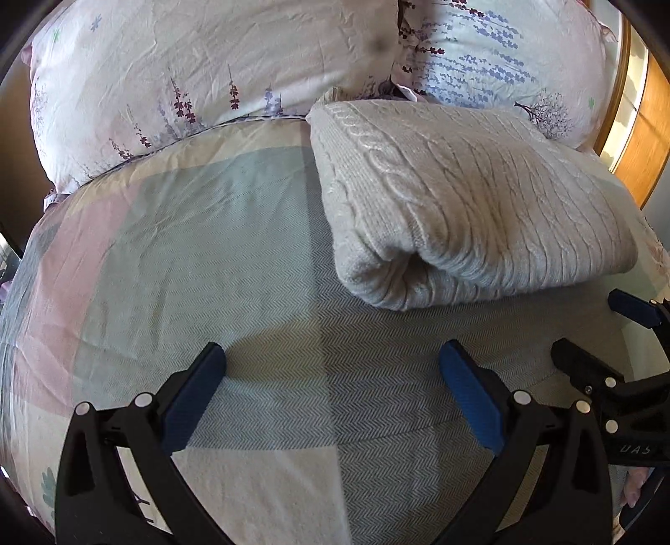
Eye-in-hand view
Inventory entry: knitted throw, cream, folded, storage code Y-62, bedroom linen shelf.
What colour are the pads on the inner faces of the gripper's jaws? The pads are dark blue.
please estimate depth for the spot at pixel (290, 230)
Report lengths in m. about 0.157 m
The spot at pixel (237, 84) nearer to the lens than the spot at pixel (313, 238)? nope
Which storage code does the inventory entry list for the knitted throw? The storage code listed is Y-62.
Give me the depth of the spot at pixel (281, 82). Report lengths in m. about 0.208 m
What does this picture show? It shows a folded cable-knit item lying on a bed in front of two floral pillows, with black gripper jaws in the foreground.
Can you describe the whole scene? A bed is covered with a patchwork-style sheet in grey, green, pink and cream, and two pale pillows with small flower prints rest at its far end. A folded beige cable-knit item lies near the pillows. Black gripper jaws with blue pads reach in from the bottom and right of the view.
Guess how far the pillows at (201, 76) is from the lens. Report lengths in m. about 0.173 m
